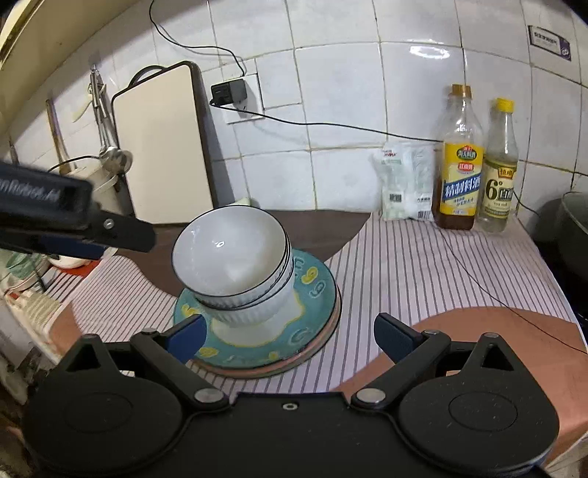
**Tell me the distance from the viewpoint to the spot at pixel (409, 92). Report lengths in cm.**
38.0 cm

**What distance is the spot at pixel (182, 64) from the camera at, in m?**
0.426 m

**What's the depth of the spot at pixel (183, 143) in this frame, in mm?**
512 mm

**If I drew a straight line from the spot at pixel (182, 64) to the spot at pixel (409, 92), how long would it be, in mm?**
443 mm

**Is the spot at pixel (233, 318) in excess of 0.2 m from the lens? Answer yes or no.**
Yes

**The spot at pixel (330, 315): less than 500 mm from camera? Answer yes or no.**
Yes

